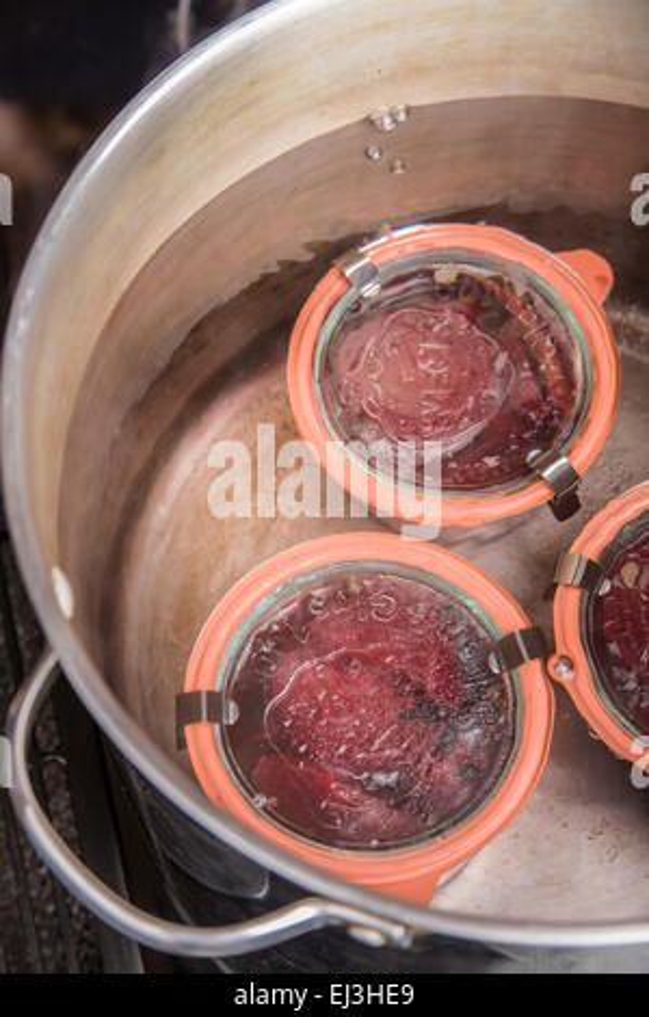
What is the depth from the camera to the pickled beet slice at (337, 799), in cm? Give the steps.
Edge pixels: (252, 772), (420, 835)
True span across the line of sight ~ 5.3 cm
Apparent span = sqrt((420 - 252)**2 + (835 - 772)**2) = 179 px
Focal length ~ 1480 px
Distance from the camera = focal length * true span / apparent span = 1480 * 5.3 / 179 = 43.8 cm
